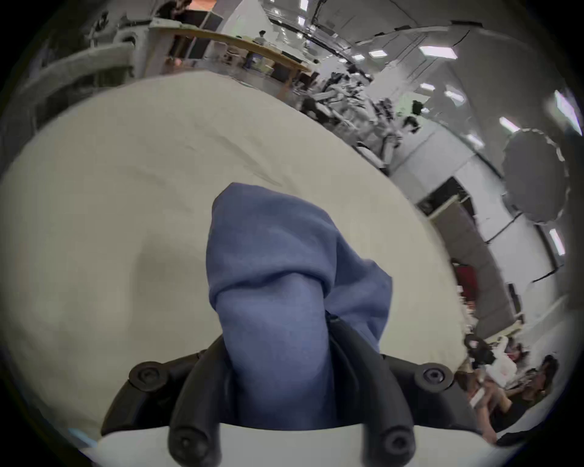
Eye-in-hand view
**Question:** I'm trying to figure out if pixel [435, 188] or pixel [164, 218] is closer to the camera. Which?
[a] pixel [435, 188] [b] pixel [164, 218]
**Answer:** [b] pixel [164, 218]

**Question:** delta depth pixel [359, 216] vs pixel [370, 252]?
[a] 21.8 centimetres [b] 14.6 centimetres [c] 6.6 centimetres [d] 9.8 centimetres
**Answer:** [c] 6.6 centimetres

**Question:** Is pixel [173, 287] nearer the camera than pixel [292, 125], or is it the reverse?
[a] pixel [173, 287] [b] pixel [292, 125]
**Answer:** [a] pixel [173, 287]

**Question:** In this photo, does pixel [357, 147] lie less than 300 centimetres from the point the shot was taken from?
[a] Yes [b] No
**Answer:** [a] Yes

**Question:** How far is pixel [359, 216] from pixel [292, 125]?
[a] 41.2 centimetres [b] 22.4 centimetres
**Answer:** [a] 41.2 centimetres

**Question:** I'm wondering how far pixel [173, 287] is from pixel [435, 188].
[a] 695.8 centimetres [b] 335.3 centimetres
**Answer:** [b] 335.3 centimetres

